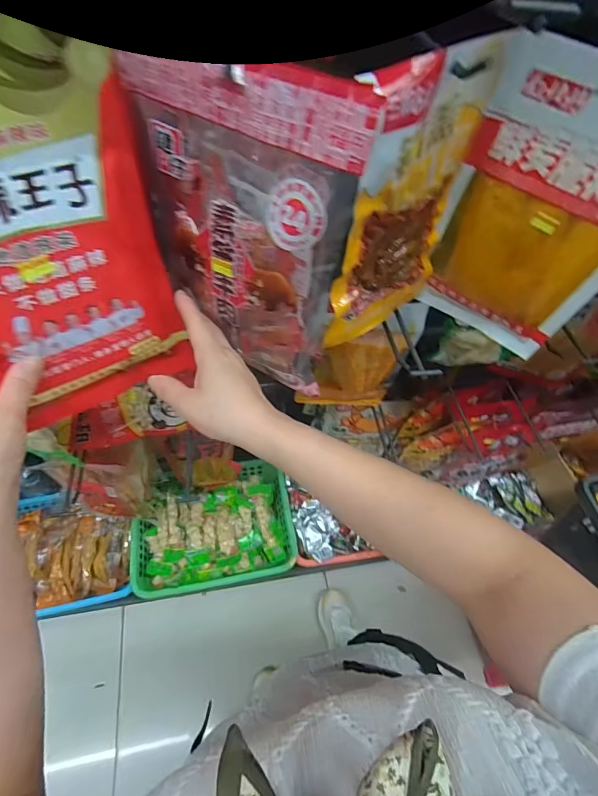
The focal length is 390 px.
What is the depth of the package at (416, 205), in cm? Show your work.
Endpoints: (444, 49), (340, 345)
True size ≈ 28.3 cm
Size in the image = √((444 - 340)² + (345 - 49)²) = 314 px
Depth = focal length × true size / size in the image = 390 × 28.3 / 314 = 35.1 cm
